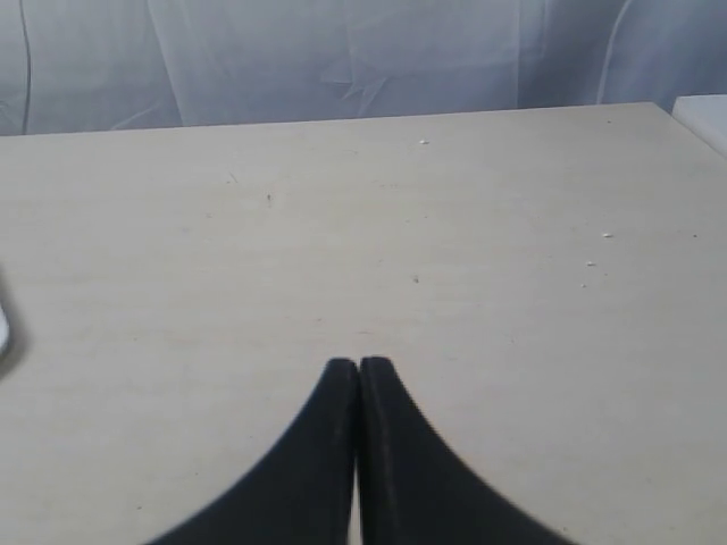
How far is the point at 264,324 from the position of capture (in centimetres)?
39.3

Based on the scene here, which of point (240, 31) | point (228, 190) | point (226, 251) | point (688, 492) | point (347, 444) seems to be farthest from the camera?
point (240, 31)

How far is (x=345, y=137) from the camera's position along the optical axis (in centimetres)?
64.4

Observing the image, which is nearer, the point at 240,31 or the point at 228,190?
the point at 228,190

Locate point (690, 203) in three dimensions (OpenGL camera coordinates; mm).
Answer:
(287, 40, -495)

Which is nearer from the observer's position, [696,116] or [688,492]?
[688,492]

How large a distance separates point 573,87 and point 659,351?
20.79 inches

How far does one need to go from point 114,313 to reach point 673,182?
0.496 metres

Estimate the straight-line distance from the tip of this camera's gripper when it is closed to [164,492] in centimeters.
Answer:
22.3

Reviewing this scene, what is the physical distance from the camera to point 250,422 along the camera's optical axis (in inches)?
12.85

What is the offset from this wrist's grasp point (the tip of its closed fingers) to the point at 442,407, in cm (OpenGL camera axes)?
(4.8, -6.0, -20.8)

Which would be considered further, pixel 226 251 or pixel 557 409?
pixel 226 251

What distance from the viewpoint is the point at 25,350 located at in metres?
0.386

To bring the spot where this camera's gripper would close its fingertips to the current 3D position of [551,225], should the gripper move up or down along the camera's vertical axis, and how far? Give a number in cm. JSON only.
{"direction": "up", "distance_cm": 5.2}

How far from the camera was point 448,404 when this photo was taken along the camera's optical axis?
1.081 feet

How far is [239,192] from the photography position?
0.552 m

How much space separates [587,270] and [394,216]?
0.546ft

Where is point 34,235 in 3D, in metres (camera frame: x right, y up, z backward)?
(-0.292, 0.012, -0.505)

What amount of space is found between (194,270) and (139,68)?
0.472 m

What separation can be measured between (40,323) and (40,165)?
0.288 meters

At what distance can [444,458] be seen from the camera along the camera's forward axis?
0.079 metres

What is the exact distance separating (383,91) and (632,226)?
1.419 feet

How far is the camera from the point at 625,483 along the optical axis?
0.937ft

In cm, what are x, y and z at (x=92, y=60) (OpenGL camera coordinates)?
(-37.6, 26.3, -78.8)

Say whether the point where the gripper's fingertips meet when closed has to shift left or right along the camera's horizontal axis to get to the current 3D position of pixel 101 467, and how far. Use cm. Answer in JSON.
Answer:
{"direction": "left", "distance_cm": 14.1}

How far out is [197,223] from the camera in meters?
0.508

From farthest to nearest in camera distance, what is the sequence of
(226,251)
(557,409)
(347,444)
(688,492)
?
(226,251), (557,409), (688,492), (347,444)
